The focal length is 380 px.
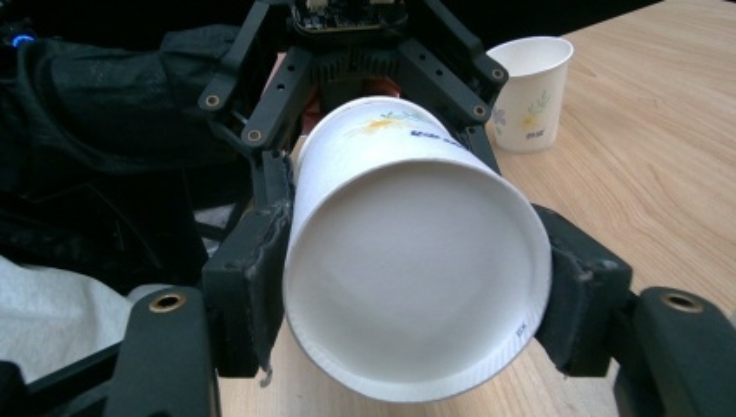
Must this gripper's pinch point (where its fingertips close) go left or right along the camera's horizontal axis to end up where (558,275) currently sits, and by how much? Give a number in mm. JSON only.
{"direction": "right", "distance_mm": 30}

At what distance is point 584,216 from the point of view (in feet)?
0.885

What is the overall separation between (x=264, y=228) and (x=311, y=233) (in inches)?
0.58

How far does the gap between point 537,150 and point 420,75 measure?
22.3 centimetres

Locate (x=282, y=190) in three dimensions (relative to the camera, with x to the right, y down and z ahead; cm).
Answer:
(-2.9, -0.6, 12.9)

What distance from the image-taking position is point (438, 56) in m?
0.168

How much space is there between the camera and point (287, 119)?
0.483ft

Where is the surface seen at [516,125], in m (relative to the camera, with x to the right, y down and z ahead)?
(0.128, -0.071, 0.323)

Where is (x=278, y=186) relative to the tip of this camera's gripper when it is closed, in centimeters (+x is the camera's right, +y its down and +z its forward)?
(-3.9, -1.4, 1.7)

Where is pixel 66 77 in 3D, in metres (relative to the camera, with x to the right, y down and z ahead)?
(-0.225, -0.098, 0.280)

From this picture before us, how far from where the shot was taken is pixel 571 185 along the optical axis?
11.65 inches

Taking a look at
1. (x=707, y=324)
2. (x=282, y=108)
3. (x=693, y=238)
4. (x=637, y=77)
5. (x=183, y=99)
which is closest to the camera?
(x=707, y=324)

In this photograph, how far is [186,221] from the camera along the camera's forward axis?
0.449 metres

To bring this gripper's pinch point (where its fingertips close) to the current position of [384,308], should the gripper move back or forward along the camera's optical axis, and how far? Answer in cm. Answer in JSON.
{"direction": "back", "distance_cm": 3.5}

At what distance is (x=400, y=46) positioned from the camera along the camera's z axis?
0.521ft

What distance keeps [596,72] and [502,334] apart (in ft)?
1.418

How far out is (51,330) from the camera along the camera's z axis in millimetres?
257

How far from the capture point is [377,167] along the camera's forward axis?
68 mm

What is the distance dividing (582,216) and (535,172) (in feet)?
0.200

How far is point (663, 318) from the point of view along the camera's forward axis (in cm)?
6.0

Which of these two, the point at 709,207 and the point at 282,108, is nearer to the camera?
the point at 282,108

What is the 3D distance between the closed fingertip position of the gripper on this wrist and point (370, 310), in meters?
0.039

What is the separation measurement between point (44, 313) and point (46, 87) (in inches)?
6.55

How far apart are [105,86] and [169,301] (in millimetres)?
283

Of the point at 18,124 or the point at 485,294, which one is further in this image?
the point at 18,124

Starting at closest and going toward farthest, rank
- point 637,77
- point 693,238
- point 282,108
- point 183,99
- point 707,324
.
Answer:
point 707,324 → point 282,108 → point 693,238 → point 183,99 → point 637,77

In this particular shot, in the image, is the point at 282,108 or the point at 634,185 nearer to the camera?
the point at 282,108
